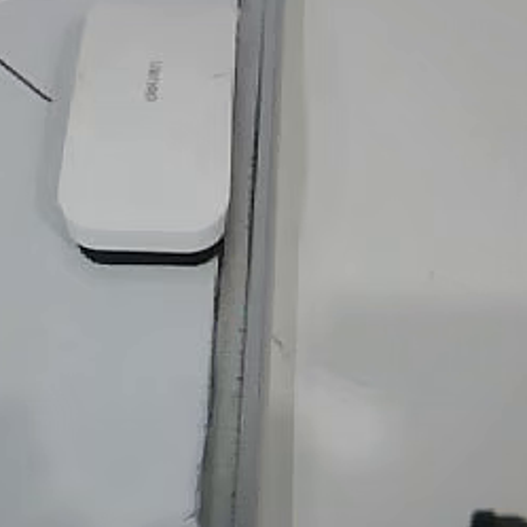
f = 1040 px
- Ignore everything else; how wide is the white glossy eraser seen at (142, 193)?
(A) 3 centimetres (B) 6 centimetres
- B
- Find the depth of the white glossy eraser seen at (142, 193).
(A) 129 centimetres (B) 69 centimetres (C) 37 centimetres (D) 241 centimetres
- C
